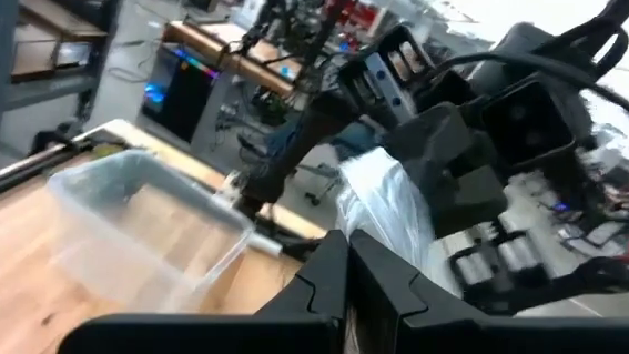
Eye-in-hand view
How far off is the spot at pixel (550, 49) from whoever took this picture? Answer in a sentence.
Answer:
Looking through the camera, the spot at pixel (550, 49) is about 0.25m away.
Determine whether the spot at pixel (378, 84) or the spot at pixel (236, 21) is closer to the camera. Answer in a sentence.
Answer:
From the camera's viewpoint, the closer of the spot at pixel (378, 84) and the spot at pixel (236, 21) is the spot at pixel (378, 84).
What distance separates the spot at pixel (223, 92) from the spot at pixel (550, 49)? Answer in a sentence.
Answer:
A straight line from the spot at pixel (223, 92) to the spot at pixel (550, 49) would be 2.32m long.
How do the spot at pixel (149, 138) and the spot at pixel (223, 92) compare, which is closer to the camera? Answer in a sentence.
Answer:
Measured from the camera, the closer of the spot at pixel (149, 138) and the spot at pixel (223, 92) is the spot at pixel (149, 138).
